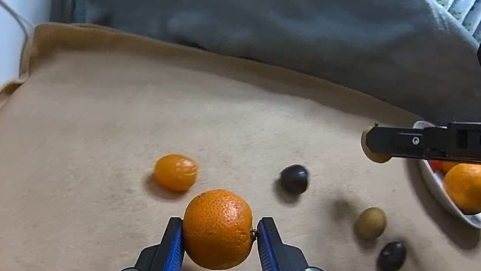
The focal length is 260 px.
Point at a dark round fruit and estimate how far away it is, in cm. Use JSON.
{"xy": [392, 256], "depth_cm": 15.7}
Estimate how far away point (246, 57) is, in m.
0.277
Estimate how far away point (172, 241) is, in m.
0.098
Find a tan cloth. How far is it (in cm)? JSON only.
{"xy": [44, 196], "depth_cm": 13.8}
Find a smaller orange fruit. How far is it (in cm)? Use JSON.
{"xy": [175, 171], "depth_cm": 16.2}
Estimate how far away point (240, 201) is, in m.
0.115
